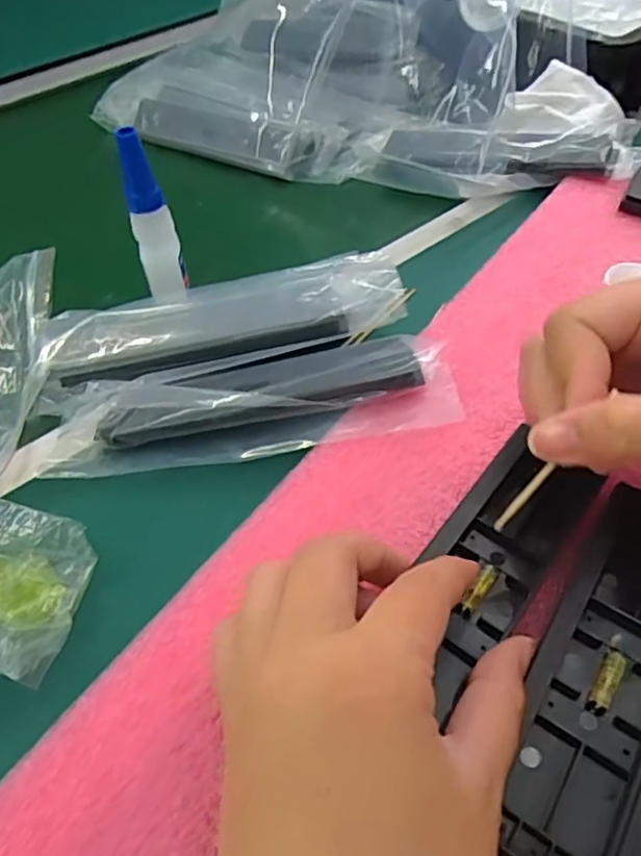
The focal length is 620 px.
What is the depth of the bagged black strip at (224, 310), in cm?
33.2
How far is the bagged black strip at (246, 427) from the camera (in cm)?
30.0
